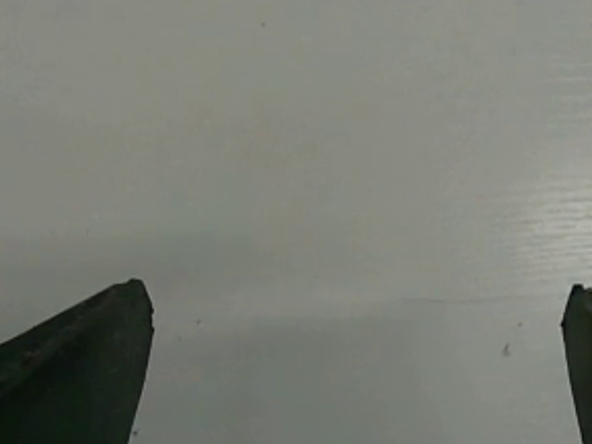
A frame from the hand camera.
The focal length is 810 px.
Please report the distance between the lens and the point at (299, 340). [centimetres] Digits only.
26.4

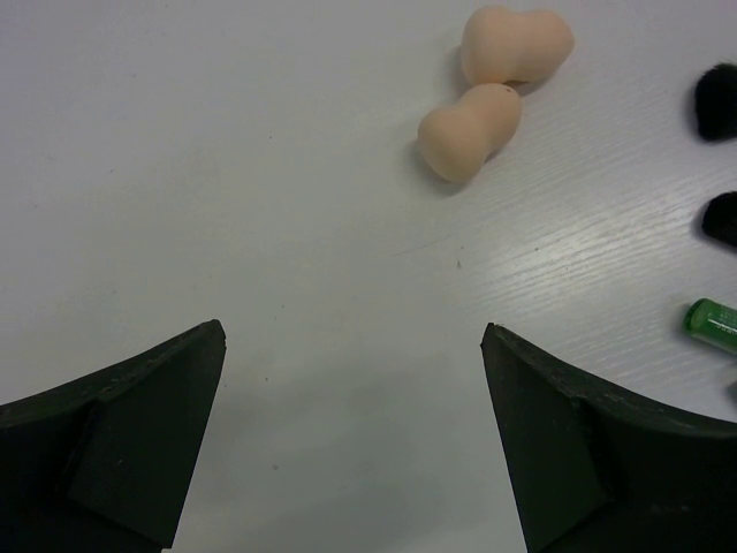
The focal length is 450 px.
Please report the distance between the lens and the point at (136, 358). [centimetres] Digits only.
10.8

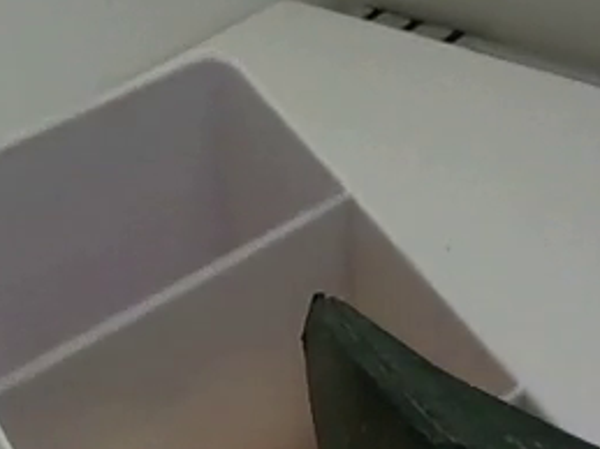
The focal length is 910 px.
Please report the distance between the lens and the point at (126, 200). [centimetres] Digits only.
22.4

